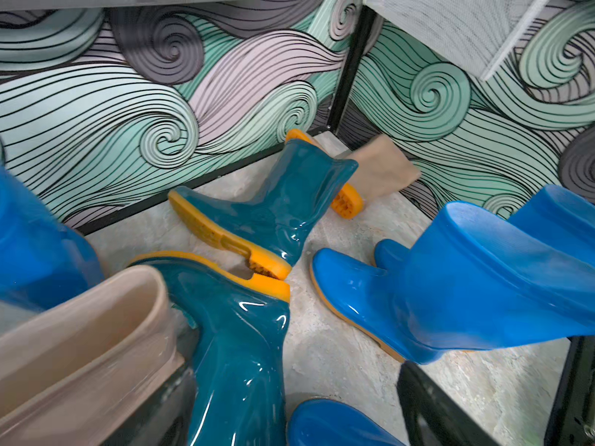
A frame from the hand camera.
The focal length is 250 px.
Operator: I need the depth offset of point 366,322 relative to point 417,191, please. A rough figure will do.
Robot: Roughly -29cm
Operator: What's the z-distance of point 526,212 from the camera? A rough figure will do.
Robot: Roughly 29cm
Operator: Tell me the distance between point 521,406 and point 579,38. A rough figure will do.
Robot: Roughly 56cm
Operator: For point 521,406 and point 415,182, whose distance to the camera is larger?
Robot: Point 415,182
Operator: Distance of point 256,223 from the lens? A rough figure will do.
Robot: Roughly 43cm
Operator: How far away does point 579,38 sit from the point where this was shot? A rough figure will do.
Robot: Roughly 39cm
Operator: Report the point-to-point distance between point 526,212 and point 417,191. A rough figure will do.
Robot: Roughly 42cm
